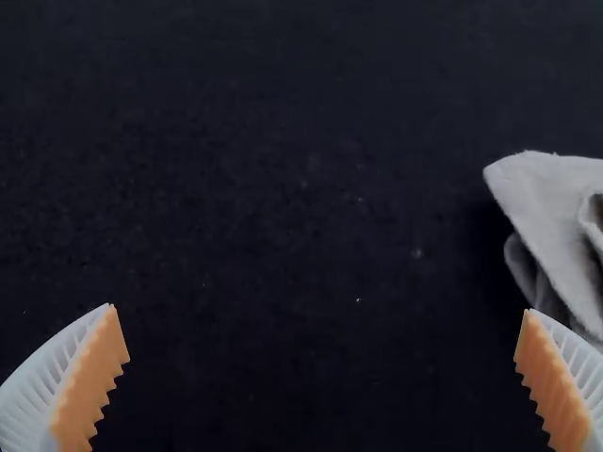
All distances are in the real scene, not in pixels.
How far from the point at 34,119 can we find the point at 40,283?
86mm

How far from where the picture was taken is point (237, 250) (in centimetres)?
19.9

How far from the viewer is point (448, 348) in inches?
7.86

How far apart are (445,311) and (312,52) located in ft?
0.506

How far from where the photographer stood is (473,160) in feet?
0.842

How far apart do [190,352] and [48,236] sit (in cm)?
7.5

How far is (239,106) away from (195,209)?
0.061 meters

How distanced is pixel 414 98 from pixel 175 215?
0.144m

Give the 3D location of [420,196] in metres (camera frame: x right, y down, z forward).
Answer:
(0.044, -0.018, 0.235)

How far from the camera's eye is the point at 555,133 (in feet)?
0.959

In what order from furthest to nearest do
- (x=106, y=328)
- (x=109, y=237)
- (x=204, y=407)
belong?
1. (x=109, y=237)
2. (x=204, y=407)
3. (x=106, y=328)

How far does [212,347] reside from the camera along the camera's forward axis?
0.581ft

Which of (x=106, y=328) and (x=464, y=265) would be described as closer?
(x=106, y=328)

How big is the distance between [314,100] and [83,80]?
0.387 ft

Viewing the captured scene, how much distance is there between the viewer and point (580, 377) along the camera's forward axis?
0.097 m

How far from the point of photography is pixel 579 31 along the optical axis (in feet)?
1.296

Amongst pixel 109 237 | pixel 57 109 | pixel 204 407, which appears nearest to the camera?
pixel 204 407

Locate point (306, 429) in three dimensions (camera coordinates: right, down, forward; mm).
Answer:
(-6, 68, 171)

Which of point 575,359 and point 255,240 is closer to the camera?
point 575,359

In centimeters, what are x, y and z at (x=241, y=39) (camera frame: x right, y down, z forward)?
(-4.5, -10.6, 26.0)

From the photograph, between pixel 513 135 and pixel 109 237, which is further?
pixel 513 135

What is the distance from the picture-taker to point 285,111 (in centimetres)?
24.0

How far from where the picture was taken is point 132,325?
0.173 m
